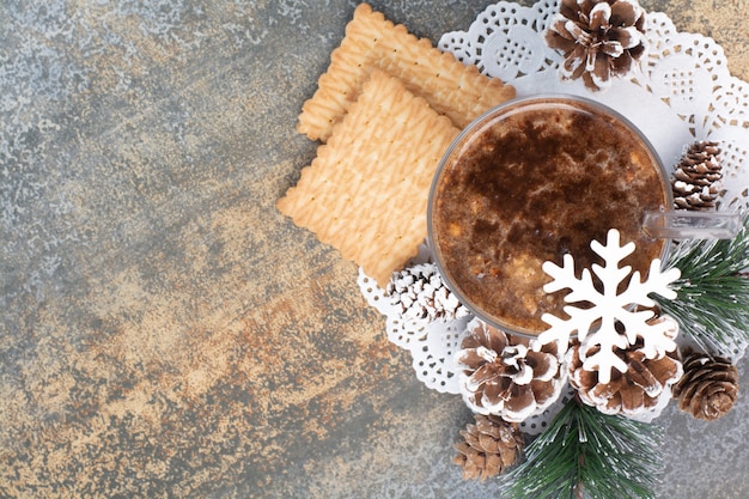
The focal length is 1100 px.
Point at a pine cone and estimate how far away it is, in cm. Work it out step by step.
Location: (627, 383)
Endpoints: (571, 383), (680, 377)
Apparent size = sqrt((680 - 571)^2 + (383 - 377)^2) = 109 px
Physical size ≈ 4.0 cm
Distance from the camera = focal length * physical size / apparent size = 1100 * 4.0 / 109 = 40.4 cm
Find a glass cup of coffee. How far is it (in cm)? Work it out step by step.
Location: (543, 204)
Endpoints: (436, 261), (651, 146)
Apparent size = sqrt((651 - 436)^2 + (261 - 146)^2) = 244 px
Physical size ≈ 8.9 cm
Distance from the camera = focal length * physical size / apparent size = 1100 * 8.9 / 244 = 40.1 cm
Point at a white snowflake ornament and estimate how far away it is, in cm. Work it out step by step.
Location: (609, 308)
Endpoints: (564, 256), (653, 357)
Apparent size = sqrt((653 - 564)^2 + (357 - 256)^2) = 135 px
Physical size ≈ 4.6 cm
Distance from the camera = focal length * physical size / apparent size = 1100 * 4.6 / 135 = 37.5 cm
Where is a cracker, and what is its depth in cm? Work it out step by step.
Location: (375, 177)
Endpoints: (346, 259), (403, 86)
Apparent size = sqrt((403 - 346)^2 + (259 - 86)^2) = 182 px
Physical size ≈ 7.3 cm
Distance from the camera = focal length * physical size / apparent size = 1100 * 7.3 / 182 = 44.1 cm
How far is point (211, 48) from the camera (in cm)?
44.5
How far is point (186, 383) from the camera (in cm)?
45.9
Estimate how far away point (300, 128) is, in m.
0.443
